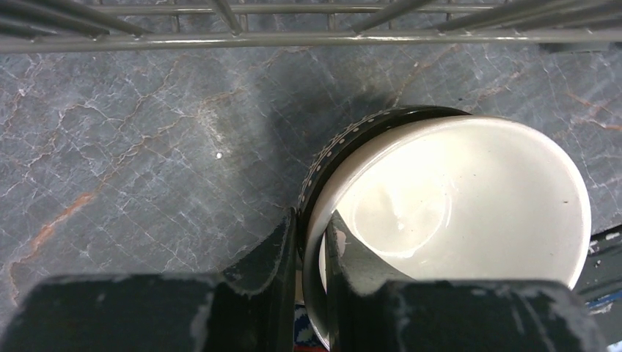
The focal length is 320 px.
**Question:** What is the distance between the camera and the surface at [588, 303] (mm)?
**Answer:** approx. 262 millimeters

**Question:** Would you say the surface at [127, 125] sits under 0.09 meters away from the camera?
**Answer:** no

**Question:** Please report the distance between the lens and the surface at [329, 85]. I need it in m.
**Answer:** approx. 0.187 meters

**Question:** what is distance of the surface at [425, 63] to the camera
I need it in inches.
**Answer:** approx. 7.4 inches

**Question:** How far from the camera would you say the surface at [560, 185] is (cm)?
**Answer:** approx. 12.1 centimeters

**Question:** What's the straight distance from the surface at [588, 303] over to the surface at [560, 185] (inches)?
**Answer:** approx. 8.6 inches

